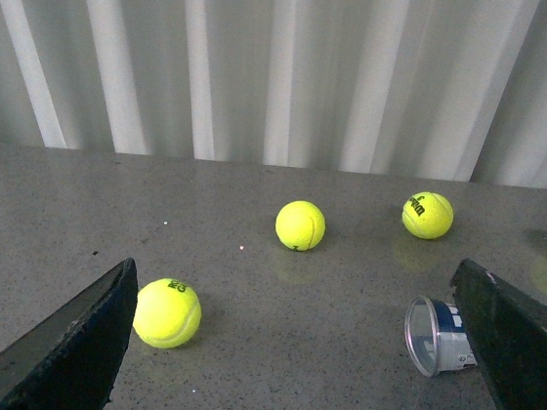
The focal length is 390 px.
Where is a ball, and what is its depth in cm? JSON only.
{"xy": [167, 315], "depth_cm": 36.2}
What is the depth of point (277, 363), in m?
0.383
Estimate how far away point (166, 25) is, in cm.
62.9
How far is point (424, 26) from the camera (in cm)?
60.1
